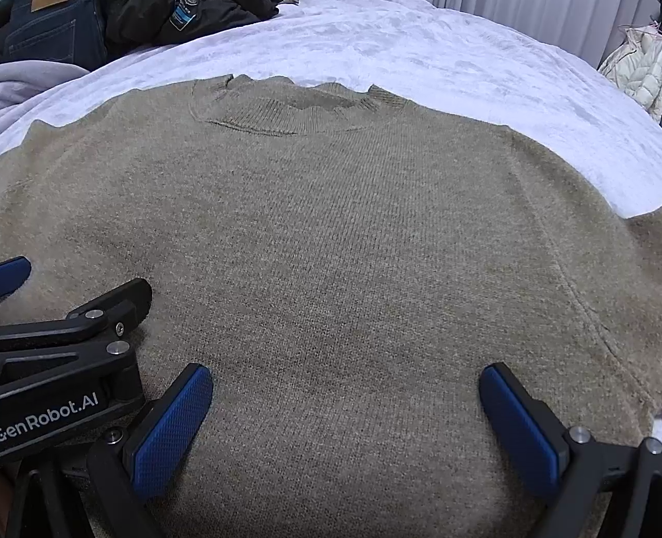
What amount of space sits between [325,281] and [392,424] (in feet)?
0.19

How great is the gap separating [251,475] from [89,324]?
69mm

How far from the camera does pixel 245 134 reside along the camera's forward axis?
6.94 inches

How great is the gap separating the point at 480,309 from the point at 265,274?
0.276 ft

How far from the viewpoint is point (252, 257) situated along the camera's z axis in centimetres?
12.6

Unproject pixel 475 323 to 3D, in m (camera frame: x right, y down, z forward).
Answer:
(0.053, 0.020, 0.107)

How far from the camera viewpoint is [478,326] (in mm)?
107

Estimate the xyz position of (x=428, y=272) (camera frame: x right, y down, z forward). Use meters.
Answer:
(0.038, 0.001, 0.120)

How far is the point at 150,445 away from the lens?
60 millimetres

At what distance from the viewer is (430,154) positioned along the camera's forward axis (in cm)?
16.7

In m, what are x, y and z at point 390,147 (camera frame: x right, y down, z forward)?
(0.033, -0.070, 0.171)

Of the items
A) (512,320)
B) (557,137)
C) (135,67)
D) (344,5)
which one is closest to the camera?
(512,320)

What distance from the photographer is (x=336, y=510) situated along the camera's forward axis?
0.238 feet

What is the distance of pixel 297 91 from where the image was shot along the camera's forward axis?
0.663 feet

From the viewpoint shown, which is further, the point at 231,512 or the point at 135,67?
the point at 135,67

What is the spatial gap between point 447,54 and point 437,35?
168mm

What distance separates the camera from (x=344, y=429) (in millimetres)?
87

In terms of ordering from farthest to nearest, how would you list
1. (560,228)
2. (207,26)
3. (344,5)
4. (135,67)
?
(344,5)
(207,26)
(135,67)
(560,228)

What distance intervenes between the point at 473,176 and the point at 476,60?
0.34 metres

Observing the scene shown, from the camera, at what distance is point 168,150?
168 mm

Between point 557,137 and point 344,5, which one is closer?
point 557,137

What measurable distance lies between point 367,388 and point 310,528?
0.162 feet

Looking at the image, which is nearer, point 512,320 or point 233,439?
point 233,439
